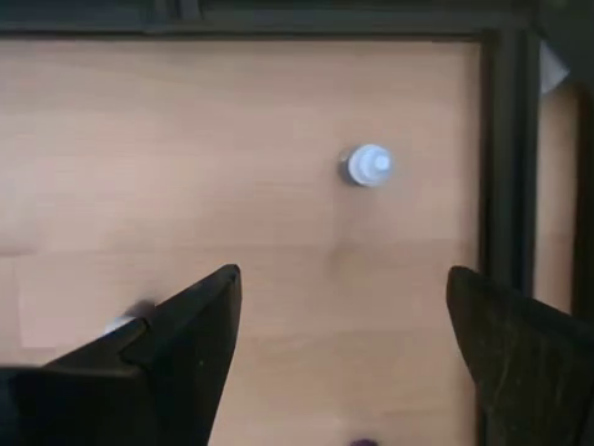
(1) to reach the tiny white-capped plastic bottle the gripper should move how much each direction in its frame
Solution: 0.5 inches right, 0.8 inches up and 2.9 inches forward, gripper frame.
